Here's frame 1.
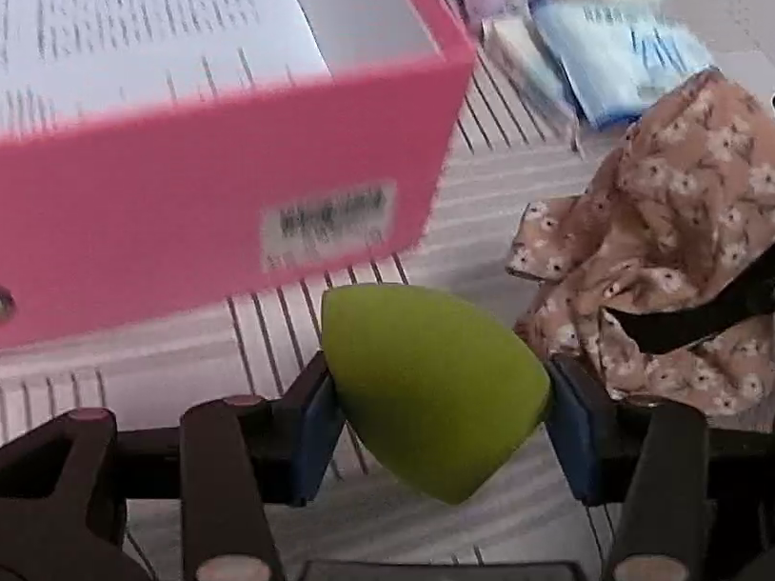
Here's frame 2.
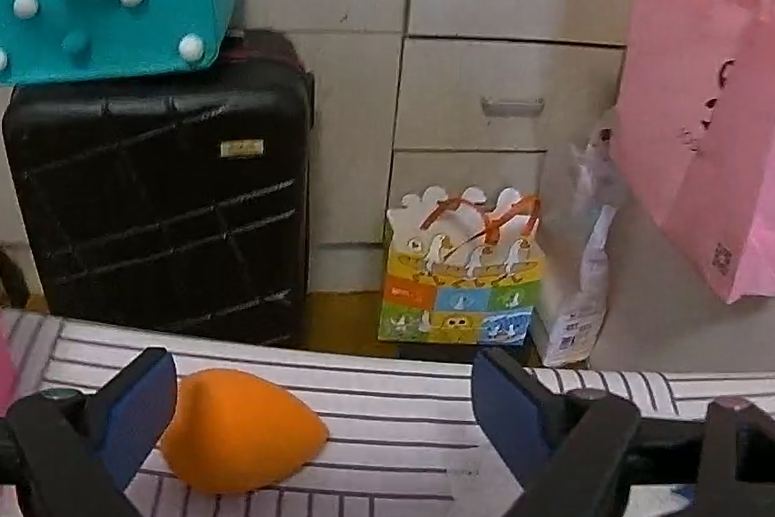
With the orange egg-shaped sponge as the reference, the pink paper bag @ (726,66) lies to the right in the picture.
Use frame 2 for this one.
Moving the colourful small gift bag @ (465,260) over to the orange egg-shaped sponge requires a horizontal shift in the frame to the left.
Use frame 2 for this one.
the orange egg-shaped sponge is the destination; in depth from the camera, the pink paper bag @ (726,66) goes closer
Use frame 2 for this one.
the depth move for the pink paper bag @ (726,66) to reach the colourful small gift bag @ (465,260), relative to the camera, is farther
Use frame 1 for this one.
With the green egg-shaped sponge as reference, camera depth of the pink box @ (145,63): farther.
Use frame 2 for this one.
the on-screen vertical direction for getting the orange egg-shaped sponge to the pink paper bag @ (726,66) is up
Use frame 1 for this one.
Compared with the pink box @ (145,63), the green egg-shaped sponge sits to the right in the photo.
